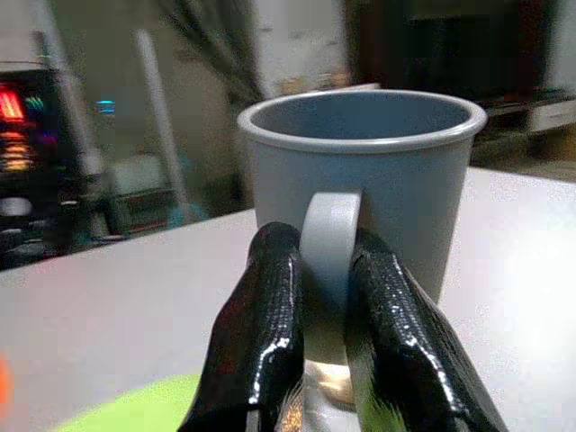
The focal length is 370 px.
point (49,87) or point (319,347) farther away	point (49,87)
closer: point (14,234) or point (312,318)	point (312,318)
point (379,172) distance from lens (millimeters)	97
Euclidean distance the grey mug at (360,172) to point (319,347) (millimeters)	45
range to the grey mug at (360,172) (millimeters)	97
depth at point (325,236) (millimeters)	82
